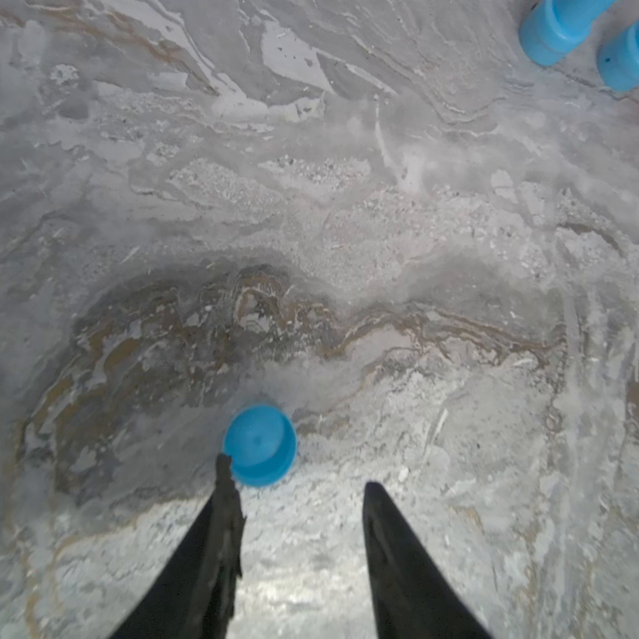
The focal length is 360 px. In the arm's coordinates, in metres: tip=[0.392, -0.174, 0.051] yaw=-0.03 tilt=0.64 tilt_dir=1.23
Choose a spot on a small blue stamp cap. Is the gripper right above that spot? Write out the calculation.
Small blue stamp cap: at (260, 445)
Where the gripper would land: (281, 466)
Gap right in the picture ~ -0.007 m
Gap up in the picture ~ 0.006 m
Picture right, in the arm's axes = (cos(yaw), sin(yaw)) = (cos(-0.03), sin(-0.03)) = (1.000, -0.030)
Picture up, in the arm's axes = (-sin(yaw), cos(yaw)) = (0.030, 1.000)
Move = gap right * picture right + gap up * picture up = -0.007 * (1.000, -0.030) + 0.006 * (0.030, 1.000) = (-0.007, 0.006) m
New position = tip + move = (0.392, -0.174) + (-0.007, 0.006) = (0.385, -0.168) m
Length of the move = sqrt((-0.007)**2 + 0.006**2) = 0.009 m
Lined up (within 0.02 m)? 0.009 < 0.02, so yes
